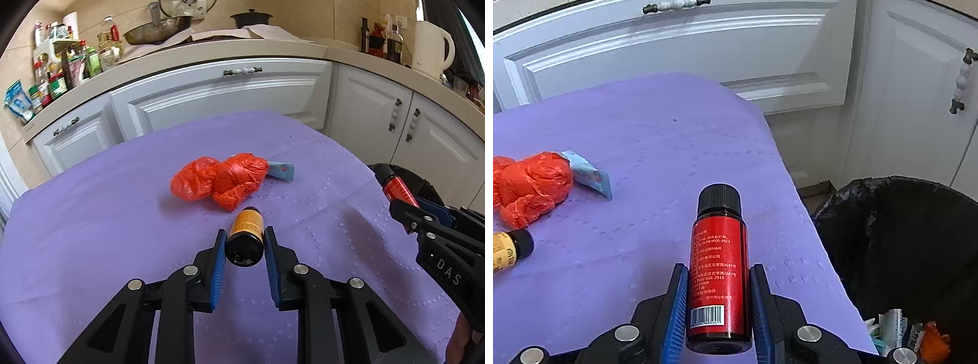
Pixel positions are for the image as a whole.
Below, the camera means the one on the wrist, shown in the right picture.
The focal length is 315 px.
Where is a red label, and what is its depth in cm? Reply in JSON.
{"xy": [718, 271], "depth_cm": 11.0}
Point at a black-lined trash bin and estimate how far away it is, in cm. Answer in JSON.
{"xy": [938, 276], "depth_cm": 32.4}
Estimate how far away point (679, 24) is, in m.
0.517
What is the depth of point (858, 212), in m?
0.329
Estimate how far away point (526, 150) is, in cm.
28.6
